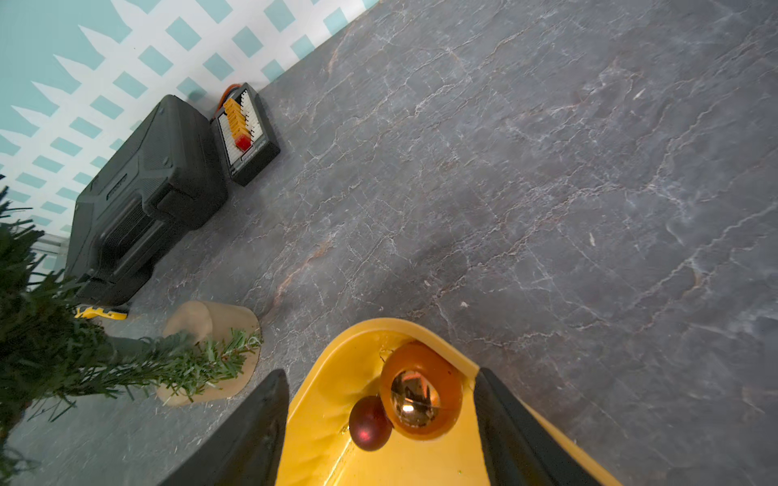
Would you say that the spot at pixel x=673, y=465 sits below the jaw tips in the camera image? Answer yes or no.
Yes
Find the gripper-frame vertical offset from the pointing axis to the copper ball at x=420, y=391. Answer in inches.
Down by 1.9 inches
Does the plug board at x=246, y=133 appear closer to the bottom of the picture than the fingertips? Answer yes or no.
No
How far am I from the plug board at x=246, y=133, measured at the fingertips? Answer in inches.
Roughly 14.1 inches
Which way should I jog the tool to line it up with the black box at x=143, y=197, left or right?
Left
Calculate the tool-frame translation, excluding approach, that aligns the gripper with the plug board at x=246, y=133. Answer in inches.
Left by 7.1 inches, up by 1.6 inches
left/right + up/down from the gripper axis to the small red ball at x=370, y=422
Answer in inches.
Left by 0.3 inches, down by 3.3 inches
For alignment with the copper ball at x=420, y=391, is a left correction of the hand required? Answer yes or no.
No
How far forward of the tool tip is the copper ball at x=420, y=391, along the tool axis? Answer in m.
Roughly 0.034 metres
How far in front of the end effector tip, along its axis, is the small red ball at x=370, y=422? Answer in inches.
Roughly 1.5 inches
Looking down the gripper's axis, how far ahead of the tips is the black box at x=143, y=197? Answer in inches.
Roughly 9.3 inches
